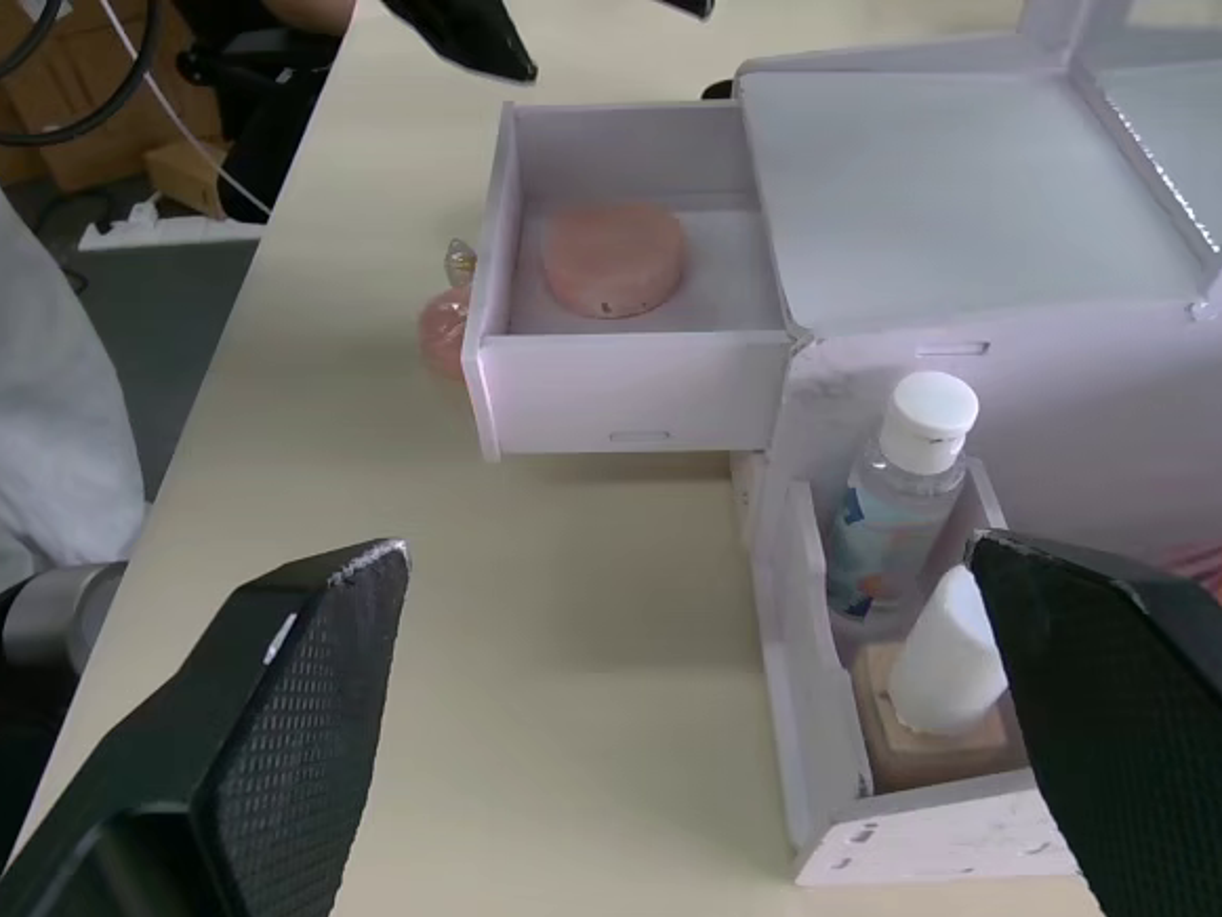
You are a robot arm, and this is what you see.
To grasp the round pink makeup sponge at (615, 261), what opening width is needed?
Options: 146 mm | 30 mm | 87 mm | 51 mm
51 mm

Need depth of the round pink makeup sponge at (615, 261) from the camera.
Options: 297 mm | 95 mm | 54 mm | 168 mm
297 mm

